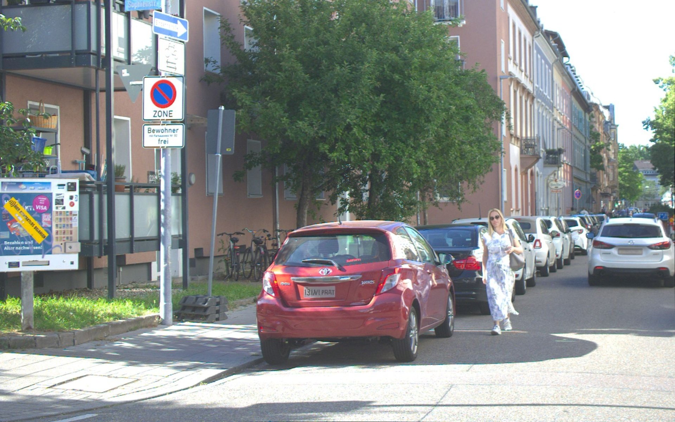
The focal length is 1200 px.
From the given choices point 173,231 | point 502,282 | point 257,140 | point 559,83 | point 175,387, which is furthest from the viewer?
point 559,83

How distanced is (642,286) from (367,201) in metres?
11.1

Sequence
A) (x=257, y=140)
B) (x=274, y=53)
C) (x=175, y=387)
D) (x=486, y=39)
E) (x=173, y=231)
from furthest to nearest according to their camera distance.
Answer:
(x=486, y=39), (x=257, y=140), (x=274, y=53), (x=173, y=231), (x=175, y=387)

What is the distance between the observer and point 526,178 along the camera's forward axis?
5901 cm

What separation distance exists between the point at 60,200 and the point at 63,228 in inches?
11.9

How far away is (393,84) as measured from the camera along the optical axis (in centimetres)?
2737

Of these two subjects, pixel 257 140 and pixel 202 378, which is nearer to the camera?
pixel 202 378

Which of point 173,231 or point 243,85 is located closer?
point 173,231

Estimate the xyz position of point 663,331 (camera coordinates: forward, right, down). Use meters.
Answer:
(15.83, 4.31, 1.63)

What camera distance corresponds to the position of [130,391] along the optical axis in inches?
434

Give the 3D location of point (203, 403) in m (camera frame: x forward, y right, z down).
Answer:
(10.43, -1.15, 1.70)

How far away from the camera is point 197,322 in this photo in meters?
16.4

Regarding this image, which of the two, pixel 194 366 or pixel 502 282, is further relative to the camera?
pixel 502 282

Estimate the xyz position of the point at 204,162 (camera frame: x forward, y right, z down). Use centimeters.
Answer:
(2637, -287, -95)

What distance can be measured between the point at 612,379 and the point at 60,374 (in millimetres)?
5283

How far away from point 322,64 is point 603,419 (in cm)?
1790

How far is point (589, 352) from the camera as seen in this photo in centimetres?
1329

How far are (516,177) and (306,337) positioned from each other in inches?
1643

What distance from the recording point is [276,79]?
86.6 feet

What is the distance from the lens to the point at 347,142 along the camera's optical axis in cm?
2855

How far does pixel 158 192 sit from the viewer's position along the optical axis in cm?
2119

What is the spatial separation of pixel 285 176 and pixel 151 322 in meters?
12.0

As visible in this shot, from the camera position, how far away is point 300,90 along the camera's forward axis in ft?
82.7
